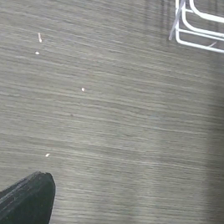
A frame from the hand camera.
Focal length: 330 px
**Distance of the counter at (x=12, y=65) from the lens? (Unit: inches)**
12.6 in

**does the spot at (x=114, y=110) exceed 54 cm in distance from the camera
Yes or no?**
No

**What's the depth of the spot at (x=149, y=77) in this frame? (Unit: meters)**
0.342 m

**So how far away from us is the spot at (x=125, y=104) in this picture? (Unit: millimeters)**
325 mm

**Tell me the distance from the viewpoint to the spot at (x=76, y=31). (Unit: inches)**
13.7 in

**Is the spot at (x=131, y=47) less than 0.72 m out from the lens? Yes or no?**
Yes

